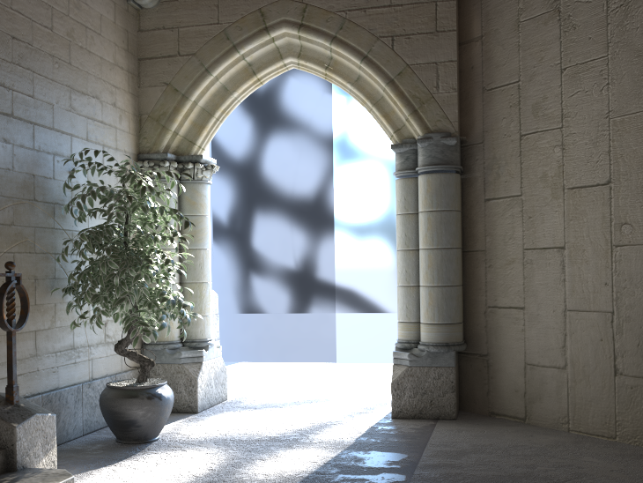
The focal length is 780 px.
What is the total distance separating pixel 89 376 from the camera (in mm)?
4550

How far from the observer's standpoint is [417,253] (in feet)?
16.4

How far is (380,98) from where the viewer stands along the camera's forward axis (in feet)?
16.8

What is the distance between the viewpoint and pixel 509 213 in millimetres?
4745

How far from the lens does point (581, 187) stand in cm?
430

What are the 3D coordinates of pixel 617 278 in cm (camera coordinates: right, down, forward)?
(155, 20, 409)

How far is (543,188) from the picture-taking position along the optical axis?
4.53 meters

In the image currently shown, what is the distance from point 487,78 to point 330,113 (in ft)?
7.34

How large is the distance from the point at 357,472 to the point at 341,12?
9.61 feet

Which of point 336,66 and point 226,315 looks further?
point 226,315

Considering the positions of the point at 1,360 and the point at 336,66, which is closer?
the point at 1,360

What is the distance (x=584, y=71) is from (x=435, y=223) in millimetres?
1203

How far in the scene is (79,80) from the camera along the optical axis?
15.0 ft

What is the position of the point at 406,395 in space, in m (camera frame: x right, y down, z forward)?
(0.53, 0.95, 4.81)

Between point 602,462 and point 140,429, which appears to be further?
point 140,429

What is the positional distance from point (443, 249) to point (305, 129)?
2.59 m

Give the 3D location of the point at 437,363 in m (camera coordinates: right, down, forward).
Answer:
(0.71, 0.75, 4.77)

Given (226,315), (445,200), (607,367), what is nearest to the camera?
(607,367)

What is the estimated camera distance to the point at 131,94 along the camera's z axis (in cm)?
522

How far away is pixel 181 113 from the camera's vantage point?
5.25m

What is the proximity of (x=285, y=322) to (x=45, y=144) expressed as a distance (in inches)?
292

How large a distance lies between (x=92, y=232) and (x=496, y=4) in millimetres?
2791

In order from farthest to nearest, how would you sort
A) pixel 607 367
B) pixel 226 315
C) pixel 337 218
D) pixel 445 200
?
1. pixel 226 315
2. pixel 337 218
3. pixel 445 200
4. pixel 607 367
